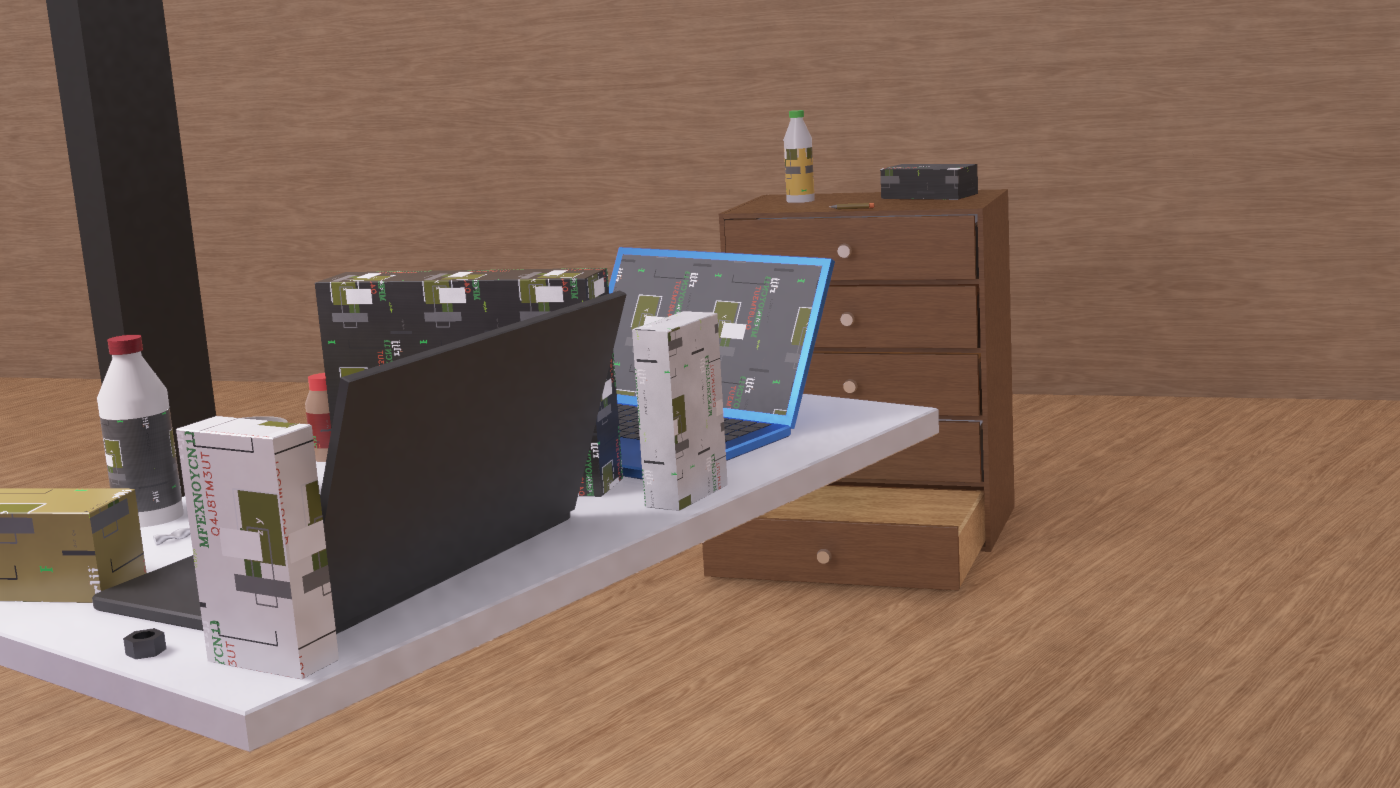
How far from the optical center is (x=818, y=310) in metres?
1.784

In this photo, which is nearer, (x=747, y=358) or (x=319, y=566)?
(x=319, y=566)

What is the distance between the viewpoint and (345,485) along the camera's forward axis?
1.203m

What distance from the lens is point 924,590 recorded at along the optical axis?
3119mm

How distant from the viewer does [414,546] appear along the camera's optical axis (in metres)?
1.317

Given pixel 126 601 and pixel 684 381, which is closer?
pixel 126 601

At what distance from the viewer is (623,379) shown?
191.9 cm

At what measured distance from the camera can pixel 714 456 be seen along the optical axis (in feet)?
5.171

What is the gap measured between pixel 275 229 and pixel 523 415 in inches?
159.49

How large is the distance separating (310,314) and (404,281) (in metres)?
3.776

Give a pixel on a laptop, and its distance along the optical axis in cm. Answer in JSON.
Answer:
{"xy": [438, 463], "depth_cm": 129.8}

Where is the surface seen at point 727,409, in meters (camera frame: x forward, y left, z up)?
(1.819, -0.030, -0.017)

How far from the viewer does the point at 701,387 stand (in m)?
1.548

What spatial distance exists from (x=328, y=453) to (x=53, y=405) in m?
4.387

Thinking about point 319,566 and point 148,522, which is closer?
point 319,566

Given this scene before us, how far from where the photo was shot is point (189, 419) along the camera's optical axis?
8.920 feet

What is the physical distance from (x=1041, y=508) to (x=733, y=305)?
1.874m

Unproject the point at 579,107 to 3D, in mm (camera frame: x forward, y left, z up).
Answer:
(4798, 343, 817)
